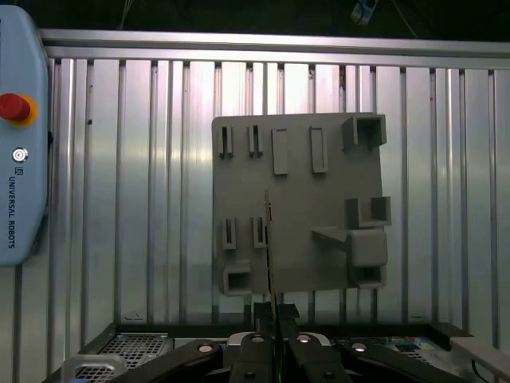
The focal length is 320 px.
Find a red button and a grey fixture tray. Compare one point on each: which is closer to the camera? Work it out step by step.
Red button: pixel (14, 108), depth ≈ 33.3 cm
Grey fixture tray: pixel (315, 161), depth ≈ 38.2 cm
Depths: 33.3 < 38.2
Closer: red button
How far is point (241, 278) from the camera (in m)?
0.363
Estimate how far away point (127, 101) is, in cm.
39.0
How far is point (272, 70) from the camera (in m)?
0.400
